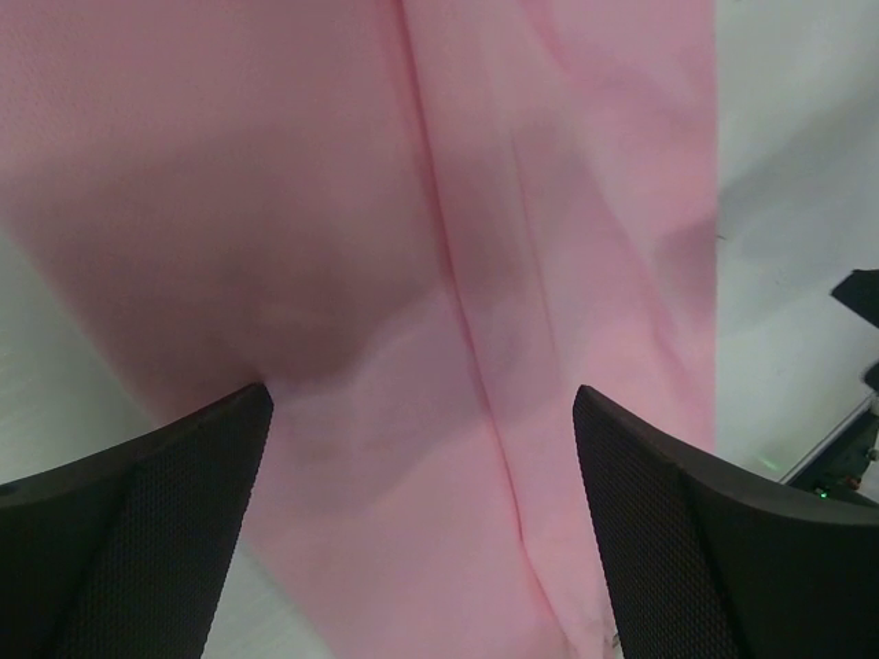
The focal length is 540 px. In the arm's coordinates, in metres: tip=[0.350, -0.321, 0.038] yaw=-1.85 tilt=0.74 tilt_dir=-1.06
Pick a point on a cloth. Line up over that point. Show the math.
Cloth: pixel (426, 216)
Spot straight below the gripper: (383, 367)
Gap right in the picture ≈ 0.014 m
Gap up in the picture ≈ 0.046 m
Picture right, in the arm's axes = (cos(yaw), sin(yaw)) = (cos(-1.85), sin(-1.85)) = (-0.276, -0.961)
Picture up, in the arm's axes = (-sin(yaw), cos(yaw)) = (0.961, -0.276)
Move = gap right * picture right + gap up * picture up = 0.014 * (-0.276, -0.961) + 0.046 * (0.961, -0.276) = (0.040, -0.026) m
New position = tip + move = (0.350, -0.321) + (0.040, -0.026) = (0.390, -0.347) m
Length of the move = sqrt(0.040^2 + (-0.026)^2) = 0.048 m
Already lined up (within 0.02 m)? 0.048 >= 0.02, so no
